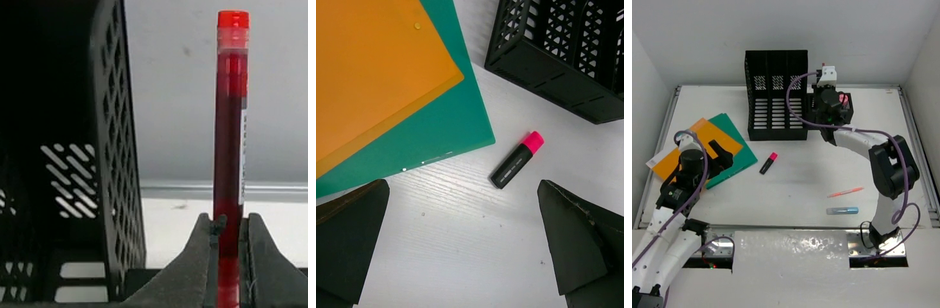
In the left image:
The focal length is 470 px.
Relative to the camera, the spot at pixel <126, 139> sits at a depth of 286 mm.
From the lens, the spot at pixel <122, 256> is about 285 mm away.
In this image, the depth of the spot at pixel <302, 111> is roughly 457 mm.
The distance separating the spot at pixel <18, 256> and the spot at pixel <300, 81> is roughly 288 mm.
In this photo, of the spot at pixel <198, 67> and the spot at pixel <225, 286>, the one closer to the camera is the spot at pixel <225, 286>.
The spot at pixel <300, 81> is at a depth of 433 mm.
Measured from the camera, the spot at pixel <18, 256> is 355 mm away.
